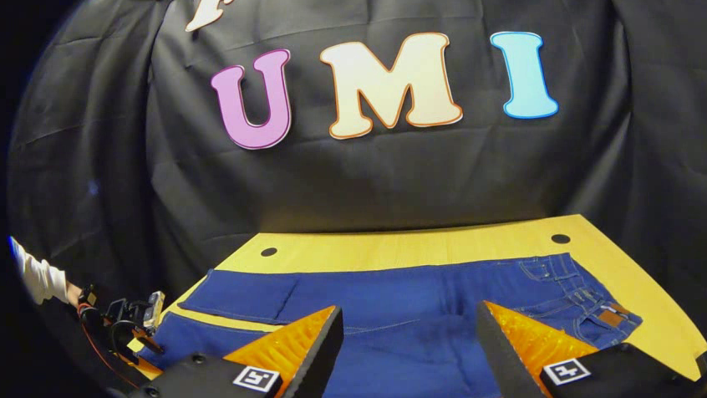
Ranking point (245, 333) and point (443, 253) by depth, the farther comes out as point (443, 253).
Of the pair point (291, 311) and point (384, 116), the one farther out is point (384, 116).
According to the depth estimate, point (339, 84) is 0.61 metres from the camera.
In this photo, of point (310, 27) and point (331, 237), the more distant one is point (331, 237).
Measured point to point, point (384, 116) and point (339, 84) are 0.15 metres apart.
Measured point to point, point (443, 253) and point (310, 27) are 0.75 metres apart.
